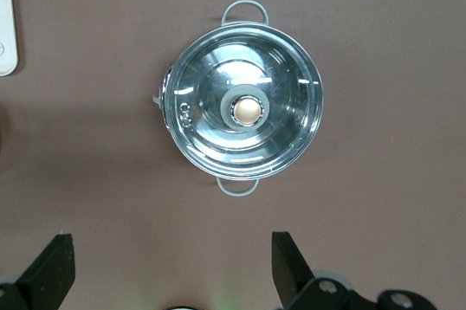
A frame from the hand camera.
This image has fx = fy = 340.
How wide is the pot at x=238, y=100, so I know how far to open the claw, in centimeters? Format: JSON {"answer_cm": 24.3}
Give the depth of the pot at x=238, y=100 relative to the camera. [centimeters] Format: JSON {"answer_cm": 46.4}
